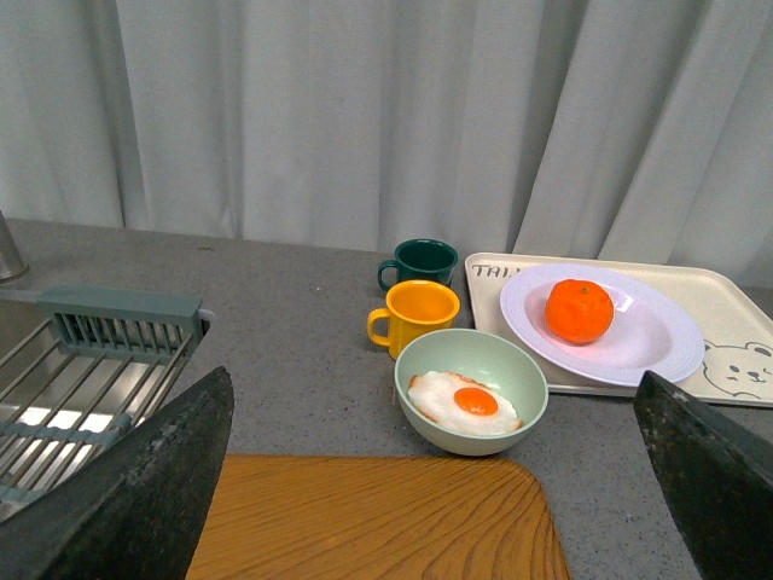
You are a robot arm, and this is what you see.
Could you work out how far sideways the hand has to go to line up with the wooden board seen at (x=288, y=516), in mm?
Looks like 80 millimeters to the left.
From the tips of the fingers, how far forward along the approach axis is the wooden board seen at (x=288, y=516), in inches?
Roughly 5.8 inches.
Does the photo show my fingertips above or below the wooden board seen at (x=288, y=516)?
The fingertips appear above the wooden board seen at (x=288, y=516) in the photo.
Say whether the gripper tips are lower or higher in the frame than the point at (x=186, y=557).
In the frame, the gripper tips appear higher than the point at (x=186, y=557).
